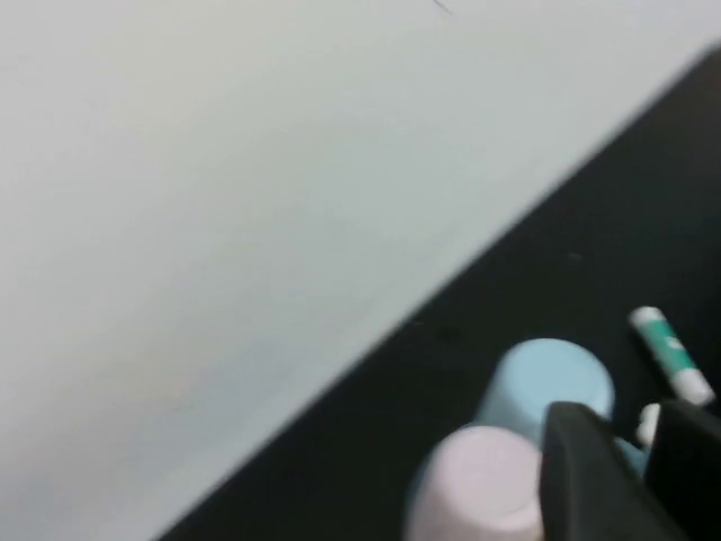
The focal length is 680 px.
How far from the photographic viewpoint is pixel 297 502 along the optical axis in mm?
477

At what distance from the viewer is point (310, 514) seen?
47.1cm

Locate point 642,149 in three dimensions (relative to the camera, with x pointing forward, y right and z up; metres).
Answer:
(0.763, 0.321, 0.144)

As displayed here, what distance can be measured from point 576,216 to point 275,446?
0.381 meters

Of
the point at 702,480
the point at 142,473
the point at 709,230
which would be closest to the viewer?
the point at 702,480

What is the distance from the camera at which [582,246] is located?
657 millimetres

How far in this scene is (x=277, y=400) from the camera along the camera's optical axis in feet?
1.701

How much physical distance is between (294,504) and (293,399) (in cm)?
8.0

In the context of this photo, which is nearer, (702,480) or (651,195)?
(702,480)

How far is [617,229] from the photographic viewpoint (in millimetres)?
676

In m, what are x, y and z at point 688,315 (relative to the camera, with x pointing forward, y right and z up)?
(0.601, 0.293, -0.031)

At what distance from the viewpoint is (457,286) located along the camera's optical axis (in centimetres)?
61.5

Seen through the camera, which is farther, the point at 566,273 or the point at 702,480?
the point at 566,273

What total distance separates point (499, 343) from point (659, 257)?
0.644ft

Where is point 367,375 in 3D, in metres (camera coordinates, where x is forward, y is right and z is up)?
(0.549, 0.012, -0.078)

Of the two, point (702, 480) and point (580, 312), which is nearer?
point (702, 480)

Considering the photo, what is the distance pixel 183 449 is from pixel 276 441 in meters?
0.067

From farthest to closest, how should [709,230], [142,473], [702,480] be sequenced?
[709,230] > [142,473] > [702,480]

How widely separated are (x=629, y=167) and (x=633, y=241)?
0.116 meters

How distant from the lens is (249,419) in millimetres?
507

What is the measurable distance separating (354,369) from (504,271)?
0.179 metres

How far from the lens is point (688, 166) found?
2.459 feet

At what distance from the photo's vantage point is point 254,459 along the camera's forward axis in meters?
0.497
